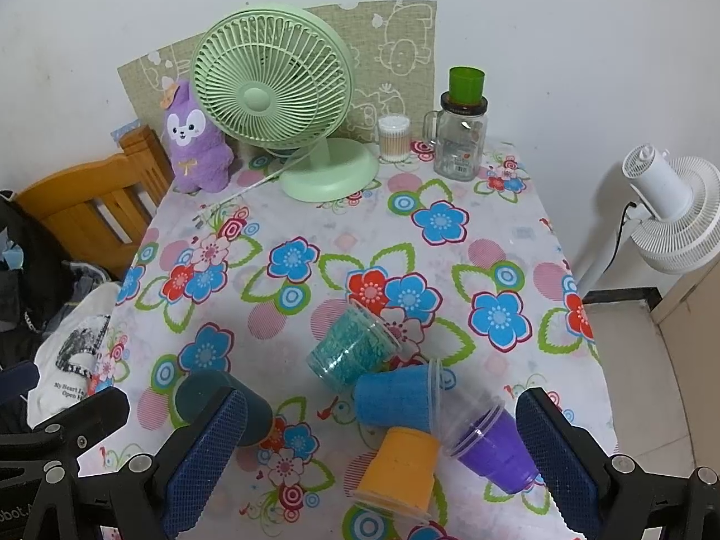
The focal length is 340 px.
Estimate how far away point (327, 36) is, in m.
0.290
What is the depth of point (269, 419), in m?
0.329
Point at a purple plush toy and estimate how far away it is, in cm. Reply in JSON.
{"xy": [201, 158], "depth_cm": 52.0}
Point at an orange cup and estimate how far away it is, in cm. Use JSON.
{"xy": [397, 481], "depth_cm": 25.6}
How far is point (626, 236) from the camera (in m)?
0.630
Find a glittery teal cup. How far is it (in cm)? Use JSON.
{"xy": [356, 345], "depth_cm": 32.9}
